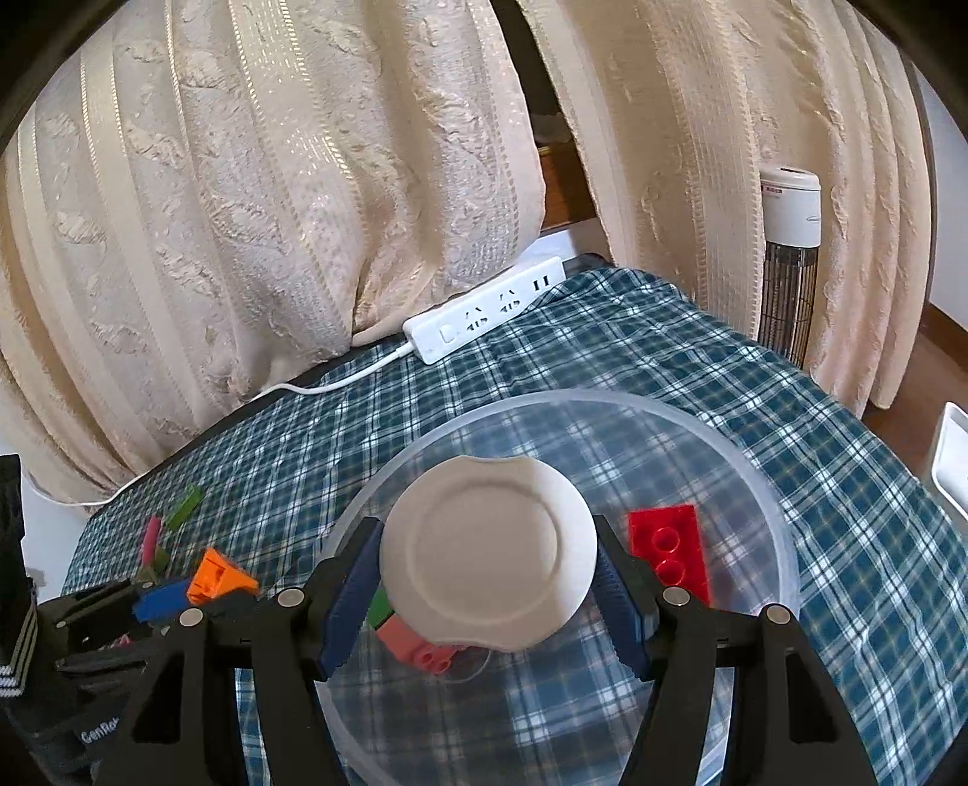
Q: Tell me how wide the power strip @ (445,328) is. A rough figure will do.
A: The real-world width of the power strip @ (445,328) is close to 5 centimeters.
Q: Okay, the power strip @ (445,328) versus the white plate @ (489,547): which one's closer to the camera?
A: Looking at the power strip @ (445,328) and the white plate @ (489,547), the camera sits closer to the white plate.
Q: Judging from the image, how far is the white plate @ (489,547) from the power strip @ (445,328)? A rough figure will do.
A: The direct distance between the white plate @ (489,547) and the power strip @ (445,328) works out to 29 centimeters.
